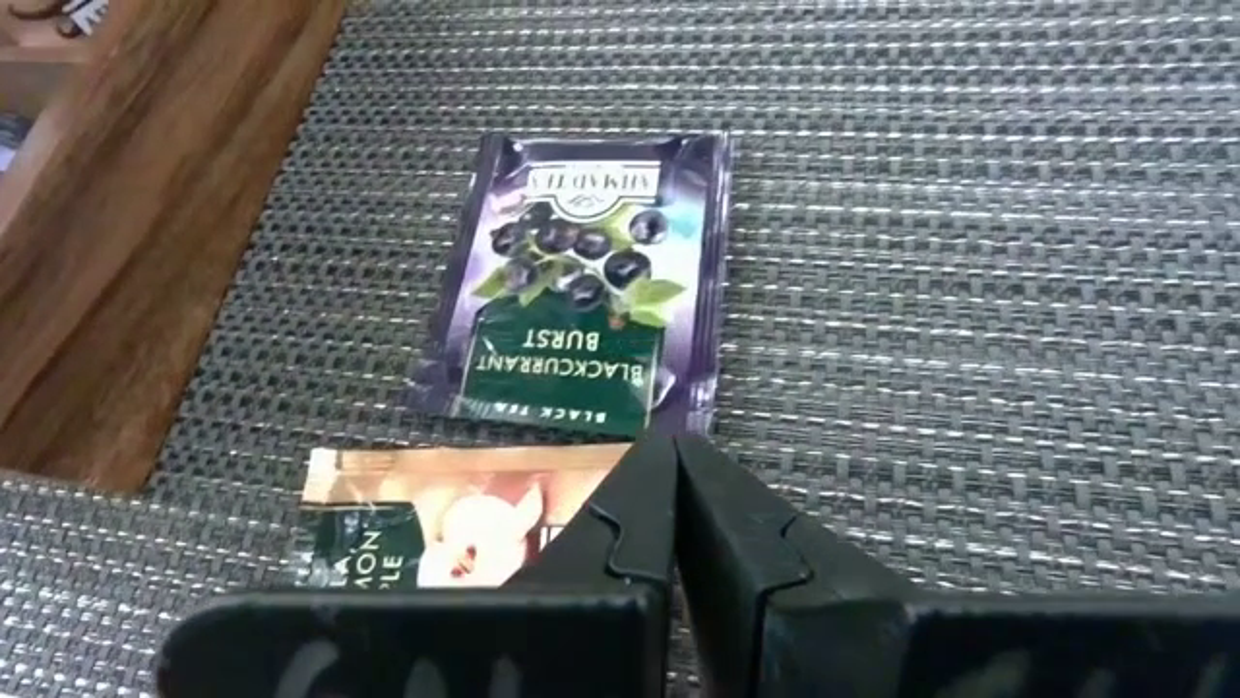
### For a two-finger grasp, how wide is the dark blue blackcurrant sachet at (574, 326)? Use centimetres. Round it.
Approximately 6 centimetres

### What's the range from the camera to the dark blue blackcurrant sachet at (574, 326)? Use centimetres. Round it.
Approximately 14 centimetres

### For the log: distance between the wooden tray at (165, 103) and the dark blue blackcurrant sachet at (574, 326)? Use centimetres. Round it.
Approximately 11 centimetres

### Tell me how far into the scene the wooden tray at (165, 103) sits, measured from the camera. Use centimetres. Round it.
Approximately 14 centimetres

